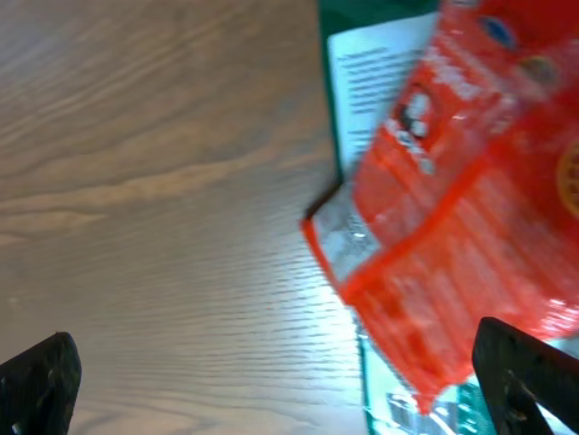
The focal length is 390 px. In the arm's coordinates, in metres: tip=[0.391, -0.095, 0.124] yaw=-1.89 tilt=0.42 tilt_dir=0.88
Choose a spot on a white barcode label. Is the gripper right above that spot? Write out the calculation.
White barcode label: at (349, 245)
Spot straight below the gripper: (340, 248)
Gap right in the image ~ 0.004 m
Gap up in the image ~ 0.003 m
Image right, in the arm's axes = (cos(yaw), sin(yaw)) = (cos(-1.89), sin(-1.89)) = (-0.314, -0.949)
Image up, in the arm's axes = (-sin(yaw), cos(yaw)) = (0.949, -0.314)
Move = gap right * image right + gap up * image up = 0.004 * (-0.314, -0.949) + 0.003 * (0.949, -0.314) = (0.002, -0.005) m
New position = tip + move = (0.391, -0.095) + (0.002, -0.005) = (0.393, -0.100) m
Length of the move = sqrt(0.002**2 + (-0.005)**2) = 0.005 m
Lined up (within 0.02 m)? 0.005 < 0.02, so yes
